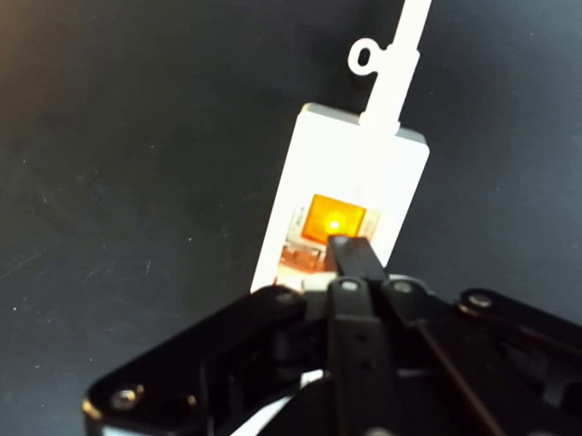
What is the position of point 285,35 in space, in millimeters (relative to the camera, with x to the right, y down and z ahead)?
(-2, -78, 201)

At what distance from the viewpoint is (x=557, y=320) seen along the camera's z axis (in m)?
0.117

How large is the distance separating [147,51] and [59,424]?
175 millimetres

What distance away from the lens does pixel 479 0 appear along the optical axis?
0.187 meters

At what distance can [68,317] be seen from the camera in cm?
26.6

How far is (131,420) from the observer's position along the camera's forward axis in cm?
8.0

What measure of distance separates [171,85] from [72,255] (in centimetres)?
11.1

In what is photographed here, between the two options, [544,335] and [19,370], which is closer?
[544,335]

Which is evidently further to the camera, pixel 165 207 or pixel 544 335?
pixel 165 207

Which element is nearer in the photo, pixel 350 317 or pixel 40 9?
pixel 350 317

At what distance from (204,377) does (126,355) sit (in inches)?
7.92

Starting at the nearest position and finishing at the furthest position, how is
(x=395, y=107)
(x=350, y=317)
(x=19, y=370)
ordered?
(x=350, y=317) < (x=395, y=107) < (x=19, y=370)

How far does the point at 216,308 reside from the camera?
0.828 feet

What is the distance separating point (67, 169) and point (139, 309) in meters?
0.085

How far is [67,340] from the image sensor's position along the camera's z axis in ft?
0.893

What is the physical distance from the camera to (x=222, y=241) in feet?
0.781

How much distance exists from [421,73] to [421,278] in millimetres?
94

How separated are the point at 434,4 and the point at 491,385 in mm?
155

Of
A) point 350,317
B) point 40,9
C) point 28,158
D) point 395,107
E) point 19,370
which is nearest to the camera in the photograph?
point 350,317

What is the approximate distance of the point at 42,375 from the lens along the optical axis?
28.4 cm

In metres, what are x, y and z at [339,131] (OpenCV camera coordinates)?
(0.018, -0.032, 0.176)

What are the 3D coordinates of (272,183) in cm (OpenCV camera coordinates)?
(-0.9, -1.7, 22.4)

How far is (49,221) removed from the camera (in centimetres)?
24.7
